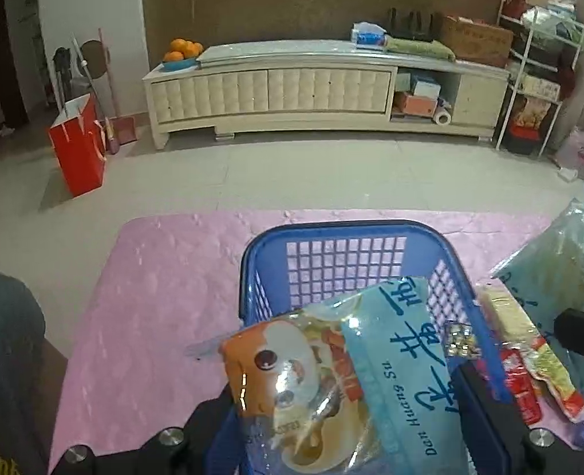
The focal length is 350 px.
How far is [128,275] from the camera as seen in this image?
44.2 cm

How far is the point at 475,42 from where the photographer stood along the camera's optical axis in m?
1.29

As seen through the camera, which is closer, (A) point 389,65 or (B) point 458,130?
(A) point 389,65

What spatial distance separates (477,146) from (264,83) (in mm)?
1080

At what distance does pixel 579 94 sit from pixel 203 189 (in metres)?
1.87

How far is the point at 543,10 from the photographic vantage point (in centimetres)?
103.9

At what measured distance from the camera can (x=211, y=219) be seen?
1.701 feet

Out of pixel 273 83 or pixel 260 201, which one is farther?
pixel 273 83

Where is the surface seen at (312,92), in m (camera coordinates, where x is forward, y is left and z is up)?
(1.460, -0.072, 0.640)

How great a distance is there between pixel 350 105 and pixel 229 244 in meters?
1.24

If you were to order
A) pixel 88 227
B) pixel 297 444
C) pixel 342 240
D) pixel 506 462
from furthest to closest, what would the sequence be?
pixel 88 227 > pixel 342 240 > pixel 297 444 > pixel 506 462

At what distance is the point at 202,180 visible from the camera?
1381mm

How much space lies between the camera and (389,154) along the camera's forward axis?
4.828 feet

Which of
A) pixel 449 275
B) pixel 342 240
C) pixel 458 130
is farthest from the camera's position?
pixel 458 130

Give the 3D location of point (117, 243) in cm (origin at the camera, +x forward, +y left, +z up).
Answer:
(49.0, 26.9, -0.3)

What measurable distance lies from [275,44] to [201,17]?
0.45 meters

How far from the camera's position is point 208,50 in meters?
1.46

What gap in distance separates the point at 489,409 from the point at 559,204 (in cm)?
164.9

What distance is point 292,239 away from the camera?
306 millimetres

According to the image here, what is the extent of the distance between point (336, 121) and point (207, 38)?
838 millimetres

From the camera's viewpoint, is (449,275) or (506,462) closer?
(506,462)

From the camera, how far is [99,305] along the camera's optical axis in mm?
407

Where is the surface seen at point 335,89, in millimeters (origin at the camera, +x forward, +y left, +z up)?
(1449, -171, 655)
